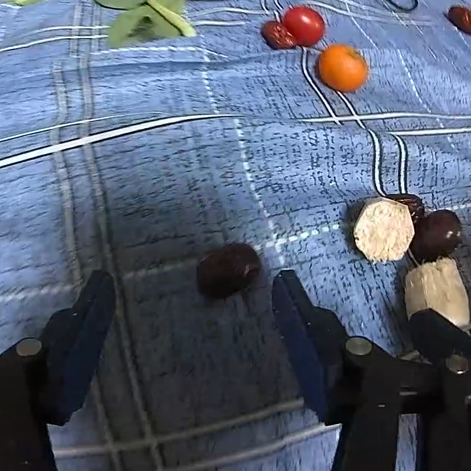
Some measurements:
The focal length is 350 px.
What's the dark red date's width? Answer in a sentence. Edge to edge, the dark red date spans 26 mm.
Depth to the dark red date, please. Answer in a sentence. The dark red date sits 128 mm from the camera.
